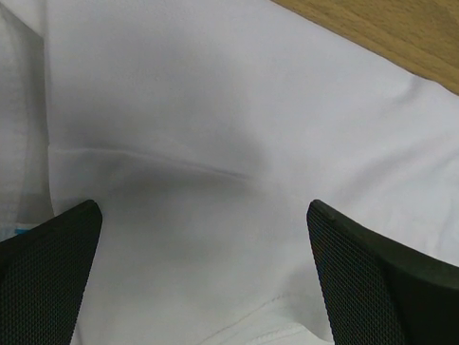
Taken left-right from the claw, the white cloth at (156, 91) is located 17mm left.
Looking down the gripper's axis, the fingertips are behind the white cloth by 31mm.
